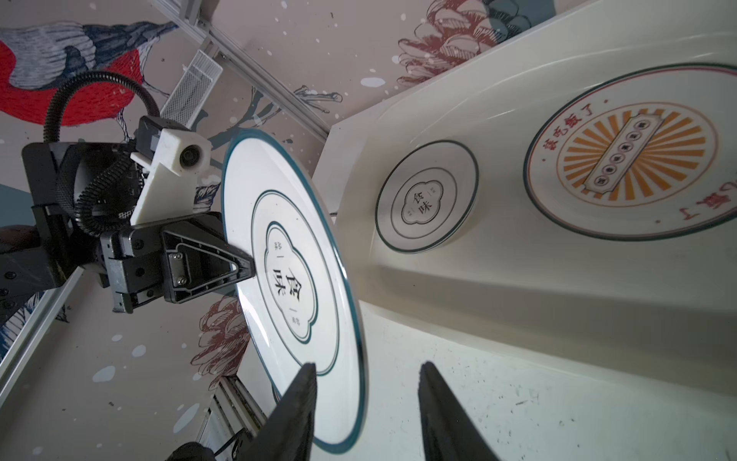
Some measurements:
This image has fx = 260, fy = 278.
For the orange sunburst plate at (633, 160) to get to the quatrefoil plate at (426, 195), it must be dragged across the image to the left.
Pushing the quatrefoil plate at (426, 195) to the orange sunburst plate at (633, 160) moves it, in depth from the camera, closer
